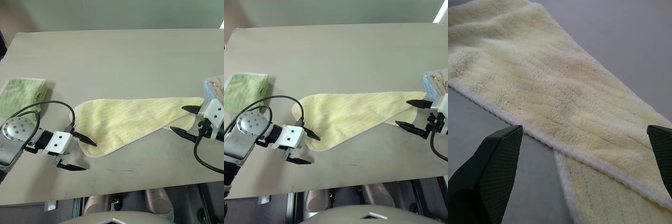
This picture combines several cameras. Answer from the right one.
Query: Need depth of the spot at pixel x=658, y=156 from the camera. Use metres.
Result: 0.091 metres.
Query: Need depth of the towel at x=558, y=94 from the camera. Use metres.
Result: 0.214 metres.
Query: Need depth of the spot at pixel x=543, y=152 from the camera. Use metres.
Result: 0.181 metres.
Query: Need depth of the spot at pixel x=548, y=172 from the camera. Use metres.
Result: 0.170 metres.
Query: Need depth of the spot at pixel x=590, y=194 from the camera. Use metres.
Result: 0.160 metres.
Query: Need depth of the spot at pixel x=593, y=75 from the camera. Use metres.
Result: 0.237 metres.
